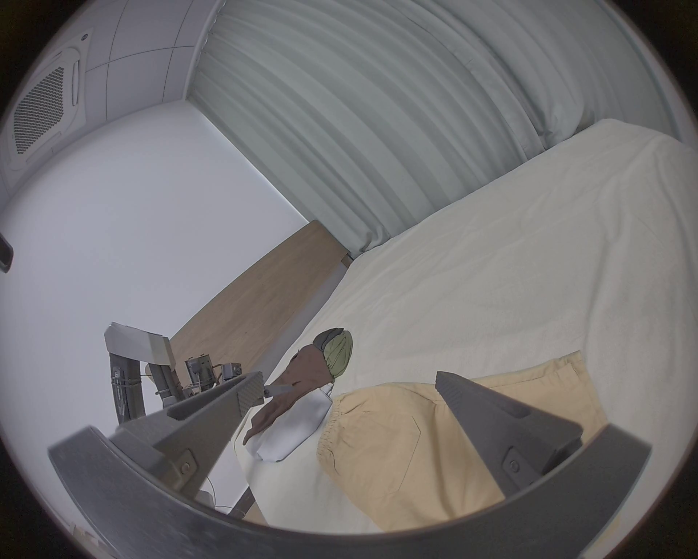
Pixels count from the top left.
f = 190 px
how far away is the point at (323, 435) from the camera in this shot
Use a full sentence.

From where the picture was taken, the point at (323, 435) is about 0.317 meters away.

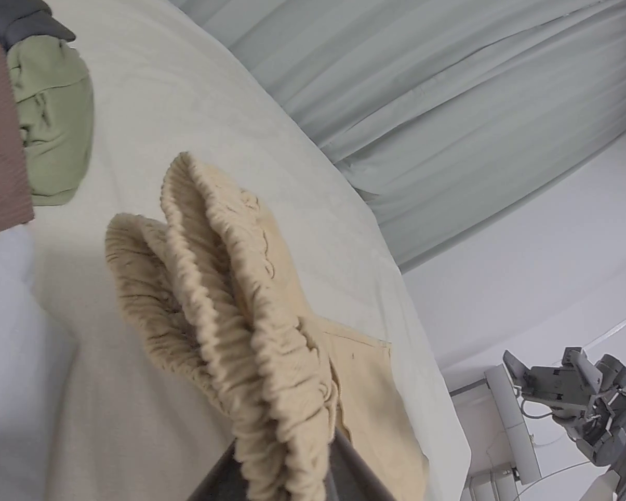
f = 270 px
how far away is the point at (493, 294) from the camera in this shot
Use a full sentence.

From where the picture was taken, the point at (493, 294) is about 1.919 meters away.

